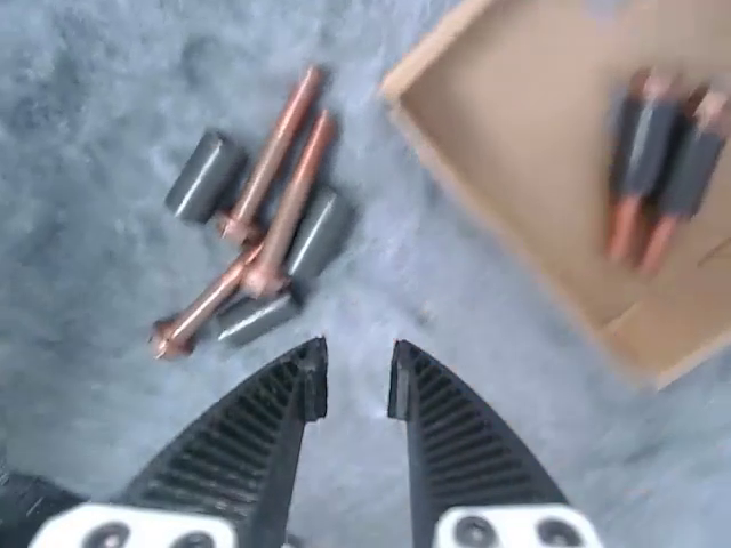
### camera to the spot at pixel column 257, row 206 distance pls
20.0 centimetres

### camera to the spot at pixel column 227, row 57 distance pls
19.2 centimetres

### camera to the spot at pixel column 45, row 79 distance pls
19.4 centimetres

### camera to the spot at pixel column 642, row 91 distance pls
19.0 centimetres

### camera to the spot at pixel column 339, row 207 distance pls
20.3 centimetres

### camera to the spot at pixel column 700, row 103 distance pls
19.0 centimetres

